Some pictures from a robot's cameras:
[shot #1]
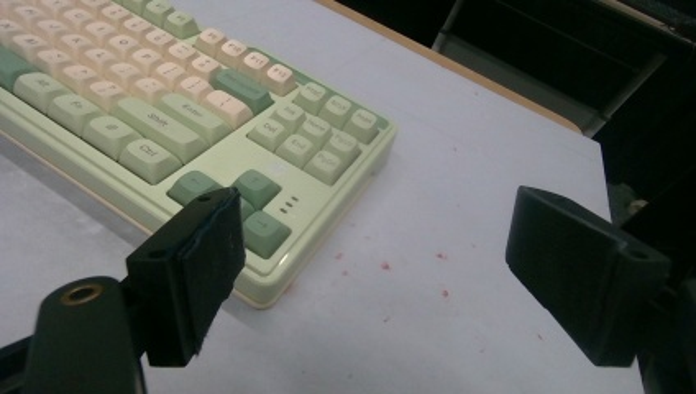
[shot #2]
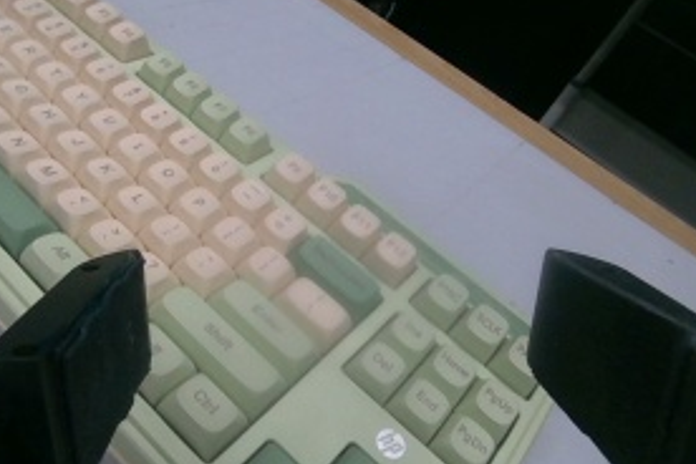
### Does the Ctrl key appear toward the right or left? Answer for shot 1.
left

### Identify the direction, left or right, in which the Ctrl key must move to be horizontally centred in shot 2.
right

